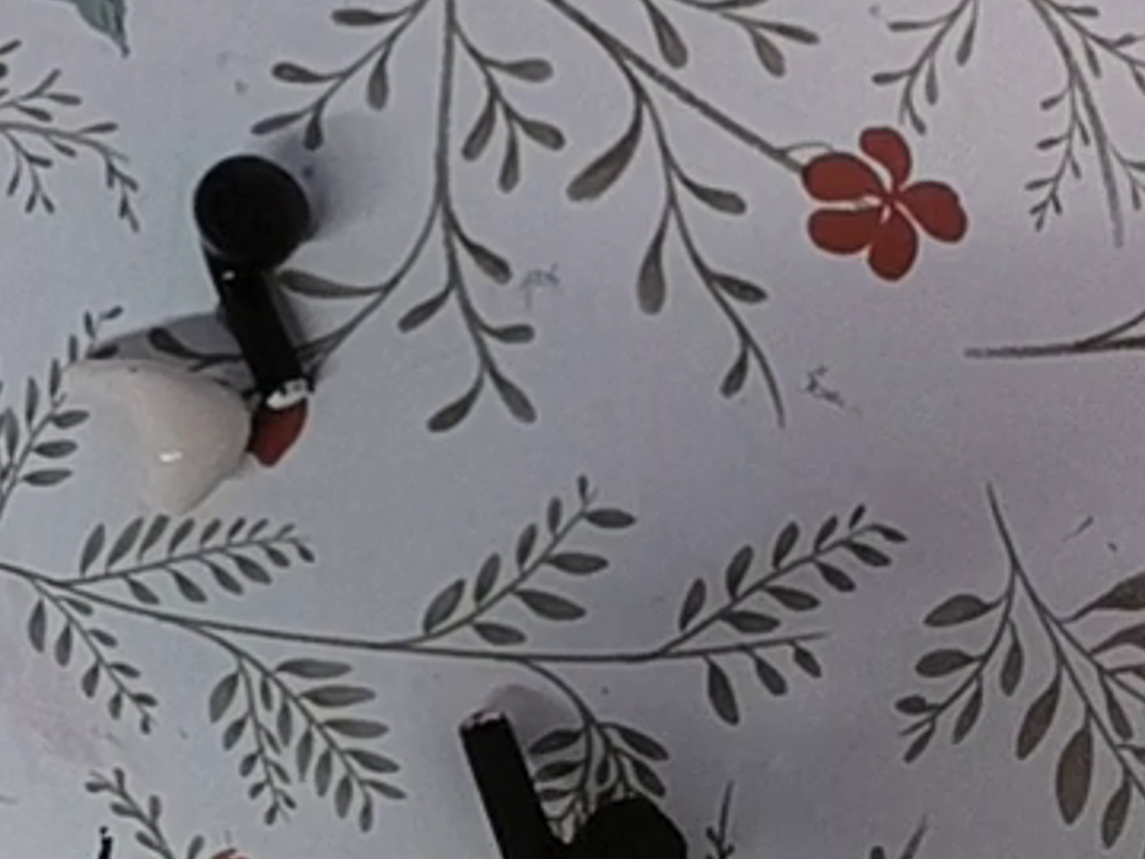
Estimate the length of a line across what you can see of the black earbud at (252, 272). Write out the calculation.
Actual size ≈ 2.8 cm
Edges: (252, 157), (252, 377)
Apparent size = 377 - 157 = 220 px
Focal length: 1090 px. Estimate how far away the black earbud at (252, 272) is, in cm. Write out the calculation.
Depth = focal length * actual size / apparent size = 1090 * 2.8 / 220 = 13.9 cm
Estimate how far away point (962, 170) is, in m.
0.115
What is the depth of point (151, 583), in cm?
14.3
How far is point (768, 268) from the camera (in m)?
0.122
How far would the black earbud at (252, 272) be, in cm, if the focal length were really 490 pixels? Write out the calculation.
Depth = focal length * actual size / apparent size = 490 * 2.8 / 220 = 6.2 cm
